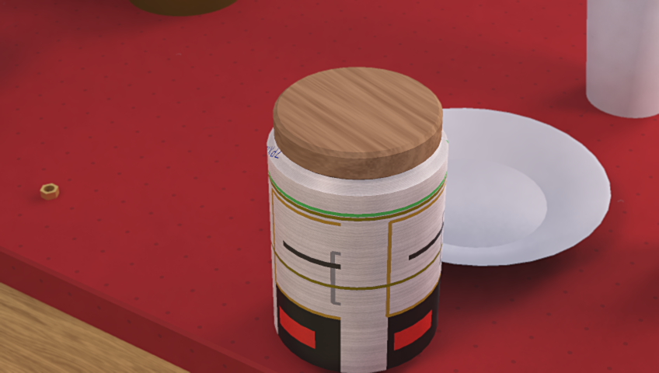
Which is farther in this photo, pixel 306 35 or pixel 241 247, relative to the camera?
pixel 306 35

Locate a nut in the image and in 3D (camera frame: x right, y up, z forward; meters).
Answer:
(49, 191), at (-0.172, -0.003, 0.752)

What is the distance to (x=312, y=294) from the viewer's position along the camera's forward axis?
59.2 cm

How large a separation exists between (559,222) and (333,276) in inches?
7.29

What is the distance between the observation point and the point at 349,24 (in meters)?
0.929

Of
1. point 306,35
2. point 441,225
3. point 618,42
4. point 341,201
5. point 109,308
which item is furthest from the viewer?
point 306,35

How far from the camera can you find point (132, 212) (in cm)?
73.5

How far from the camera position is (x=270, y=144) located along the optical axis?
0.583 m

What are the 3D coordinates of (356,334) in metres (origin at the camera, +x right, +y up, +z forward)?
(0.013, -0.072, 0.599)

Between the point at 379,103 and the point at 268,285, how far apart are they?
150 mm

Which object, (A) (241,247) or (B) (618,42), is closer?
(A) (241,247)

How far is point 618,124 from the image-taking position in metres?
0.812

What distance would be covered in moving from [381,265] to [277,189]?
0.199 ft

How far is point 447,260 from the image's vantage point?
2.183 ft

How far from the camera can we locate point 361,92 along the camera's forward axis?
58.5 cm

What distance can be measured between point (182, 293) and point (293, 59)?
0.869 ft

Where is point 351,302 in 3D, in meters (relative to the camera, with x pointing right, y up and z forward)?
(0.011, -0.056, 0.587)

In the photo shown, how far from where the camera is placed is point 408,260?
0.582m
